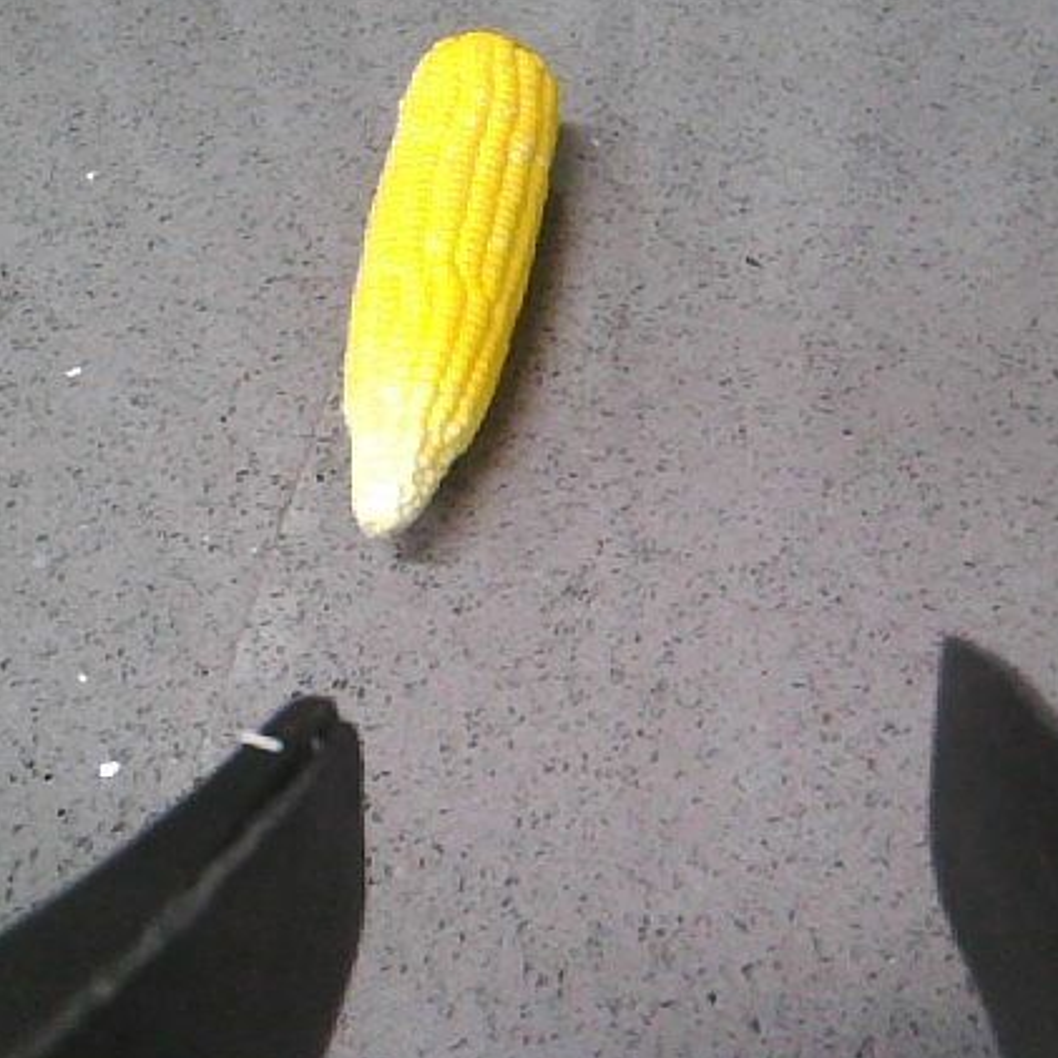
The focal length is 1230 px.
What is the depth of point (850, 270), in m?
0.396
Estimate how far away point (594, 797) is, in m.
0.290
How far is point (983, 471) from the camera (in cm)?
34.6
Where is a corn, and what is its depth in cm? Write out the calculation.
Location: (451, 234)
Edge pixels: (360, 267), (520, 303)
Apparent size = sqrt((520 - 360)^2 + (303 - 267)^2) = 164 px
Real size: about 4.6 cm
Distance from the camera = focal length * real size / apparent size = 1230 * 4.6 / 164 = 34.5 cm
